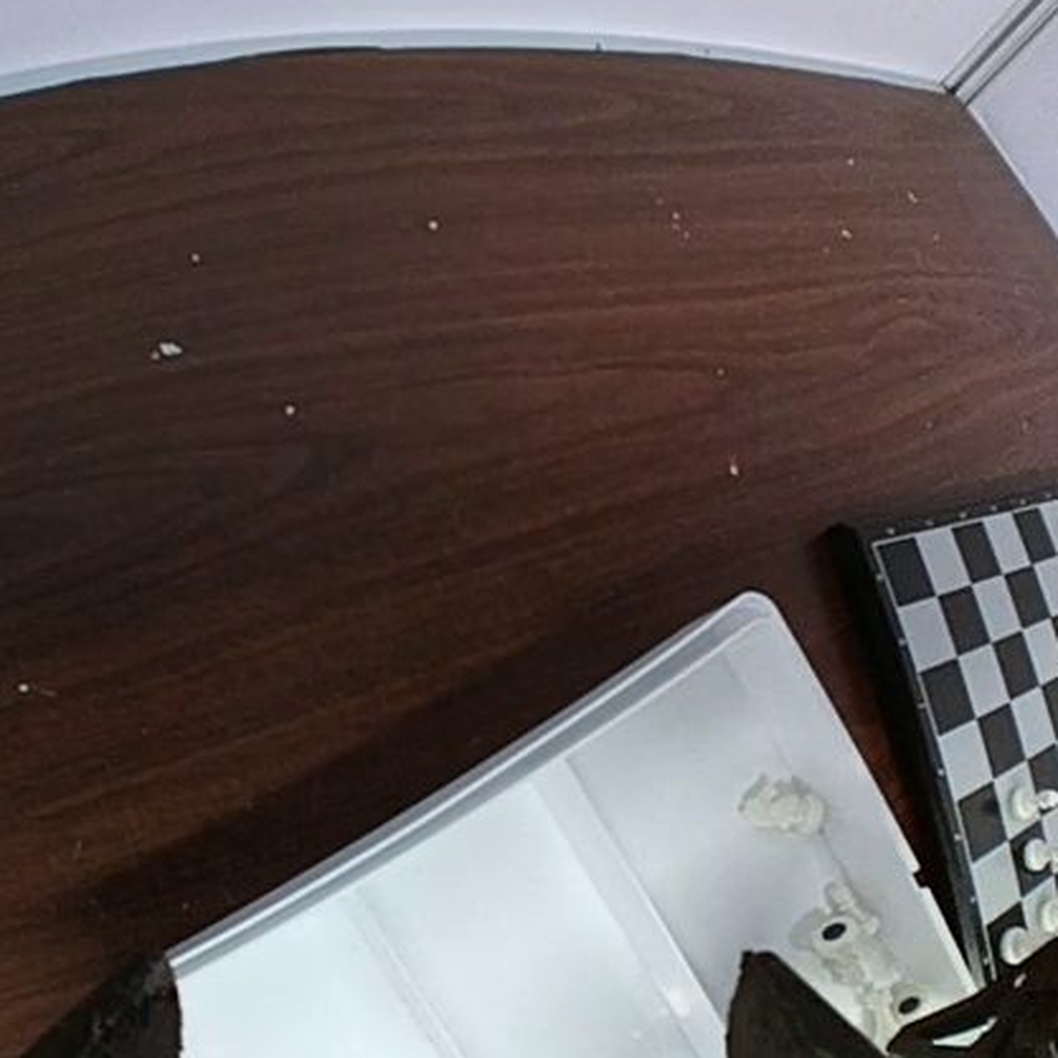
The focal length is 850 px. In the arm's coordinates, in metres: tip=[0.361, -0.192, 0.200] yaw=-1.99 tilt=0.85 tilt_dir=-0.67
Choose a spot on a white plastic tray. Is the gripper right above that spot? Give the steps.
White plastic tray: pixel (508, 967)
Where the gripper would land: (302, 932)
Offset right in the picture ≈ 0.072 m
Offset up in the picture ≈ -0.012 m
Picture right, in the arm's axes = (cos(yaw), sin(yaw)) = (cos(-1.99), sin(-1.99)) = (-0.407, -0.913)
Picture up, in the arm's axes = (-sin(yaw), cos(yaw)) = (0.913, -0.407)
Move = offset right · picture right + offset up · picture up = 0.072 · (-0.407, -0.913) + (-0.012) · (0.913, -0.407) = (-0.040, -0.061) m
Target = tip + move = (0.361, -0.192) + (-0.040, -0.061) = (0.321, -0.253) m
Length of the move = √((-0.040)² + (-0.061)²) = 0.073 m
Lined up (within 0.02 m)? 0.073 ≥ 0.02, so no
